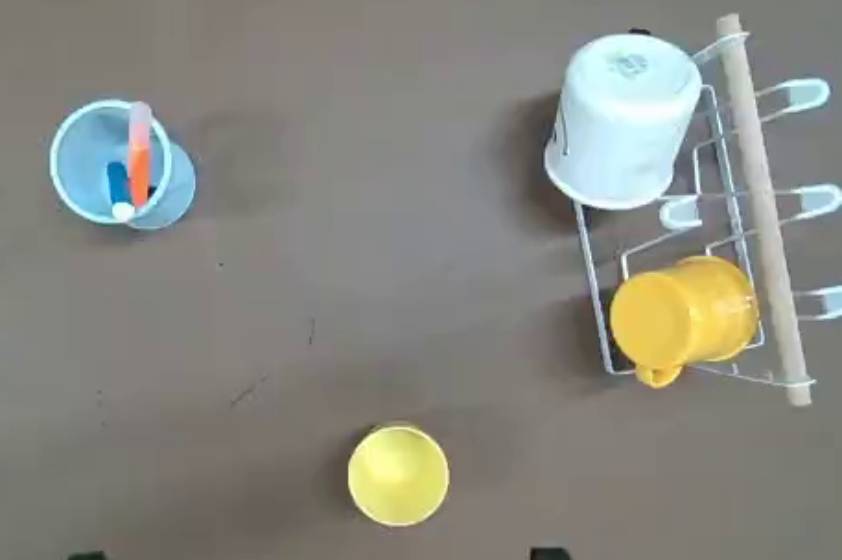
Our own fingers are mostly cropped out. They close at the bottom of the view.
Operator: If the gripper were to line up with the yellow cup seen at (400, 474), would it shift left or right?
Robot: Right
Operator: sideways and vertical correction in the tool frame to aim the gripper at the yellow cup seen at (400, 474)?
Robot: Right 36 mm / down 133 mm
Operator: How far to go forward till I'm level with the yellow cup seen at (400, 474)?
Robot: 412 mm
